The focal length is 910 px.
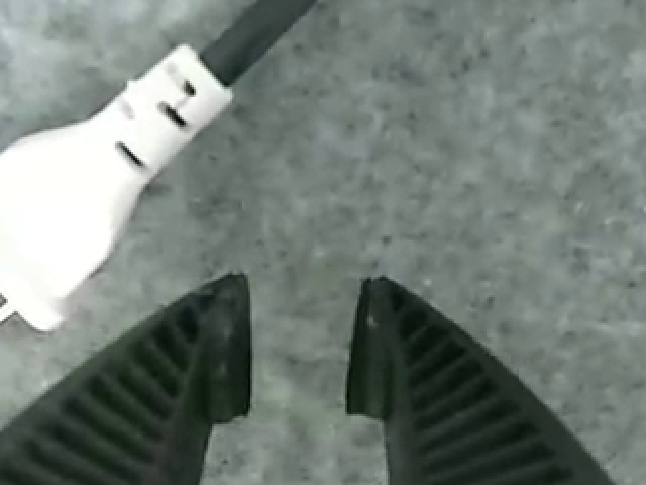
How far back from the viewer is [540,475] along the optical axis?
94 mm

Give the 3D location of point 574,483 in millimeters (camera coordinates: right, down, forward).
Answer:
(25, 24, 93)

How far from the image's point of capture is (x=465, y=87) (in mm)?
127

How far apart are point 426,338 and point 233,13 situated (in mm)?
51

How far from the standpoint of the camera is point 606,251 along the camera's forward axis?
0.133 m

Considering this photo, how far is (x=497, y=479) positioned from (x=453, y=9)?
0.064m

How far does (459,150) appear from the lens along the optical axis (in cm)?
12.9

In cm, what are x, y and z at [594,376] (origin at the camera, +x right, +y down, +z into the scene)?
(4.0, 2.0, 13.7)

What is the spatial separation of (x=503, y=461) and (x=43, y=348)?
0.071 meters

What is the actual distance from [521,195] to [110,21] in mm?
63

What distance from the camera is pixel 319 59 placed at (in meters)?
0.125

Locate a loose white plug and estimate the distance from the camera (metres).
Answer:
(49, 211), 0.117 metres

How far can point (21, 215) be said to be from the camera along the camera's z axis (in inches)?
4.60

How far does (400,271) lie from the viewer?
0.436ft

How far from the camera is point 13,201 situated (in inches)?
4.60
